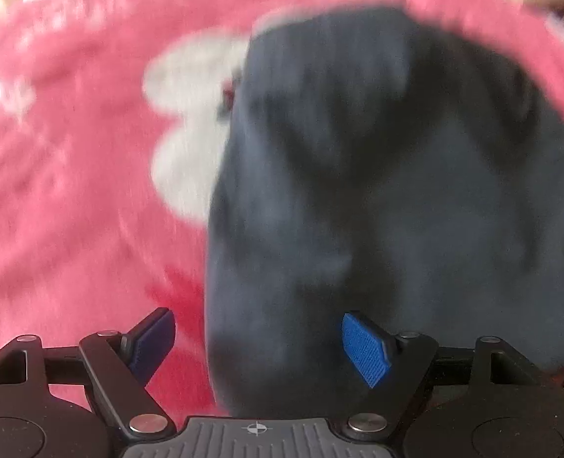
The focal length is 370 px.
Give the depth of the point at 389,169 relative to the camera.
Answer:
Looks like 181 millimeters.
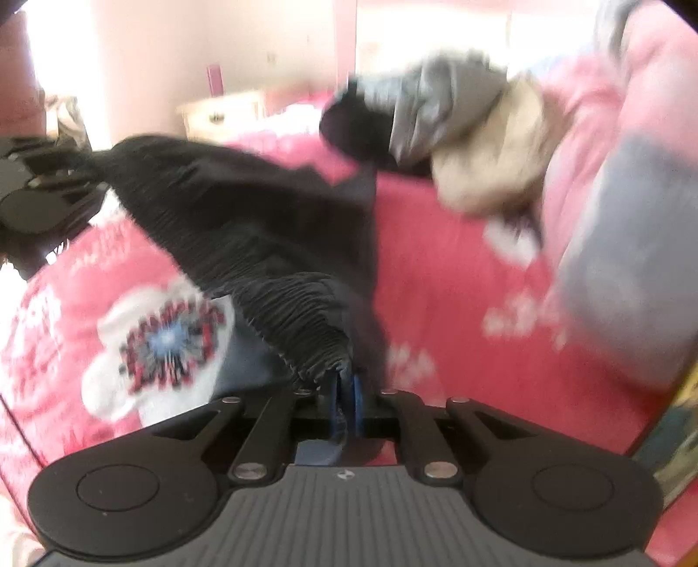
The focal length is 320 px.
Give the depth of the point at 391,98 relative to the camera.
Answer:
Looks like 476 millimeters.
